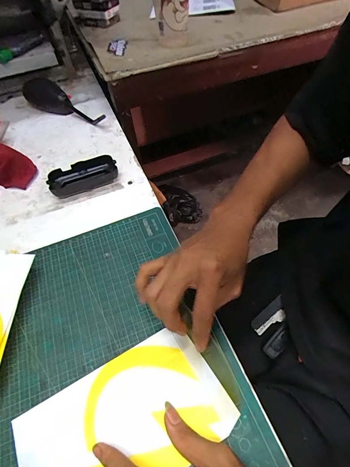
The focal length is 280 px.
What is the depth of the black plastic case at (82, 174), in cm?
47.5
